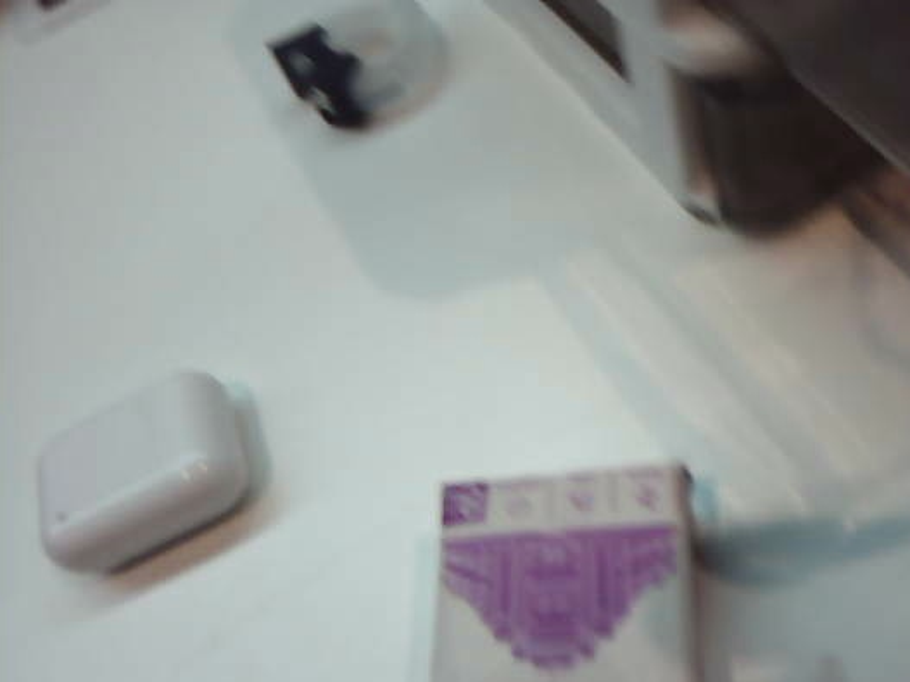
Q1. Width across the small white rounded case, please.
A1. 0.041 m.

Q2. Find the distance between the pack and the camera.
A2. 0.141 m.

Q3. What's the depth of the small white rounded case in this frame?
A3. 0.199 m.

